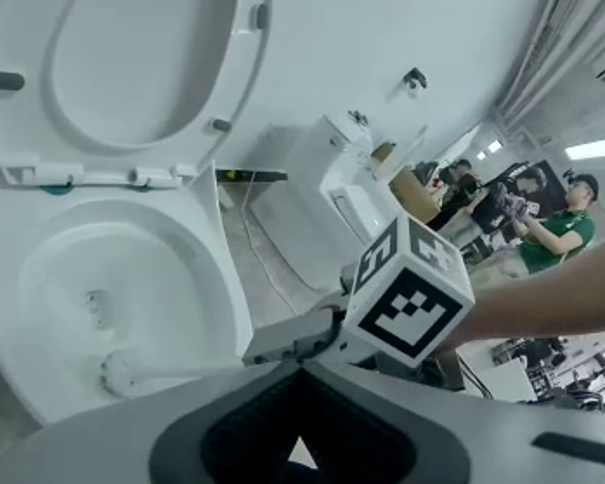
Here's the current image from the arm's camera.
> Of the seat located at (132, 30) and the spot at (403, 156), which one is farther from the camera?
The spot at (403, 156), it's more distant.
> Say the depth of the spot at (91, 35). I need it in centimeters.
The spot at (91, 35) sits about 20.3 cm away.
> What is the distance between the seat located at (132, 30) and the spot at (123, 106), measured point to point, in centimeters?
Looks like 10.8 cm.
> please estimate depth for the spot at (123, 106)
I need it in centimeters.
Close to 30.5 cm.
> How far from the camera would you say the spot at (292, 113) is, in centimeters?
112.1 cm from the camera.
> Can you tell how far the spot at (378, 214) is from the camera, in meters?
It's about 1.328 m away.
